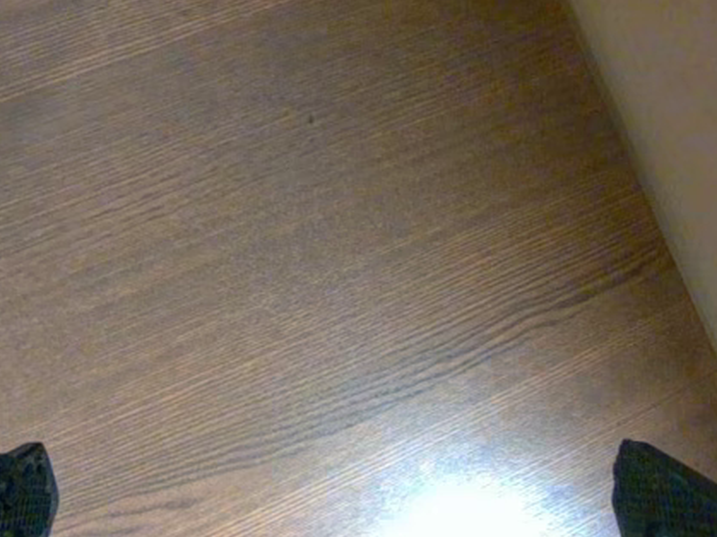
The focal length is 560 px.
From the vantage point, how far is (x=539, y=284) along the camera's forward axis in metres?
0.393

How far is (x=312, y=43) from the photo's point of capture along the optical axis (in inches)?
14.79

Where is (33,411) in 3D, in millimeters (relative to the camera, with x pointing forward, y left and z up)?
(315, 193, -85)

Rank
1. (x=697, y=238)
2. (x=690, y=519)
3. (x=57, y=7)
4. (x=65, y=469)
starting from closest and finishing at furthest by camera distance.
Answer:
1. (x=690, y=519)
2. (x=65, y=469)
3. (x=57, y=7)
4. (x=697, y=238)

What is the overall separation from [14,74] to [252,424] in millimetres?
265

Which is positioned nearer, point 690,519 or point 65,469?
point 690,519

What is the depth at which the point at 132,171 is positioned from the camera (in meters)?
0.342

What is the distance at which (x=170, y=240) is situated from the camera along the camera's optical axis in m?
0.342

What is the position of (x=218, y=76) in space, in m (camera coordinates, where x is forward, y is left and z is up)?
(0.359, 0.092, 0.126)

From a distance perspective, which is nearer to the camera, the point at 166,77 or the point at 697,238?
the point at 166,77

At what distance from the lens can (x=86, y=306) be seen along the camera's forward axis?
32.8cm

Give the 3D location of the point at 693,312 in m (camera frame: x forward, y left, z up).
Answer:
(0.416, -0.242, -0.032)

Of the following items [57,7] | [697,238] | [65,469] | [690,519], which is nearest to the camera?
[690,519]

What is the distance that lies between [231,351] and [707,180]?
32.0 cm

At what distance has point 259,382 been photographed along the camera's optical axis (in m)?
0.345

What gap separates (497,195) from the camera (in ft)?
1.289

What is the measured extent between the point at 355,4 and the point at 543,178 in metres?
0.180

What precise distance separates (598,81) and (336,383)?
11.44 inches

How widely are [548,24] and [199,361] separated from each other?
344mm

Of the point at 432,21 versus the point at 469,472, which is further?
the point at 432,21

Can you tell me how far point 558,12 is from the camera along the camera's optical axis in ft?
1.373

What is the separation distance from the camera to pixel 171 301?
33.9 centimetres

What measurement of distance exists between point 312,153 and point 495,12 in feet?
0.568
